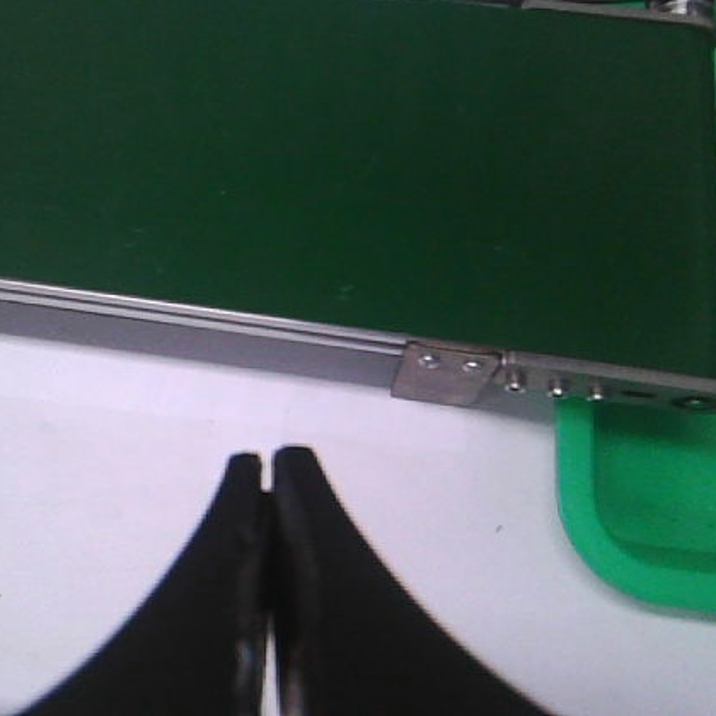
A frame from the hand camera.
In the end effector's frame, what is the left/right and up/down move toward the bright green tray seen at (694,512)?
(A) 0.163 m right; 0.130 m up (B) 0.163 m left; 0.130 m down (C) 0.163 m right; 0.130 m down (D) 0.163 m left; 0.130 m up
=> C
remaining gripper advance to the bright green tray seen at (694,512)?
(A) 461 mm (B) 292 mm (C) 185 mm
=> C
